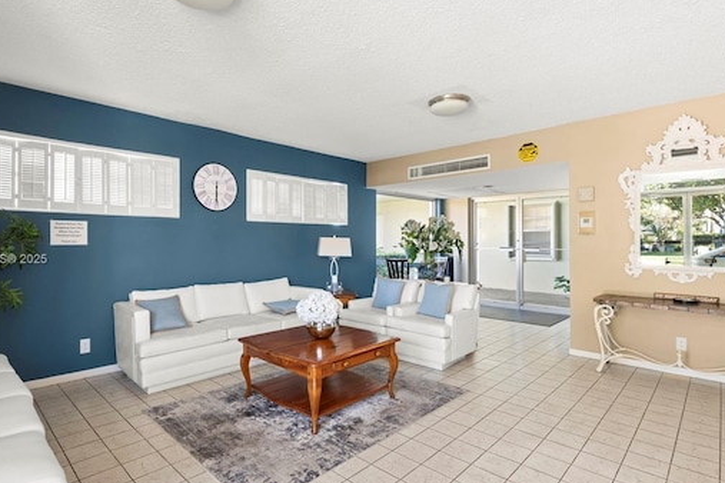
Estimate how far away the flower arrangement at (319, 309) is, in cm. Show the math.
Endpoints: (295, 308), (342, 308)
Actual size: about 38.8 cm
Size in the image = 342 - 295 = 47 px
Focal length: about 400 px
Depth = focal length * actual size / size in the image = 400 * 38.8 / 47 = 330.2 cm
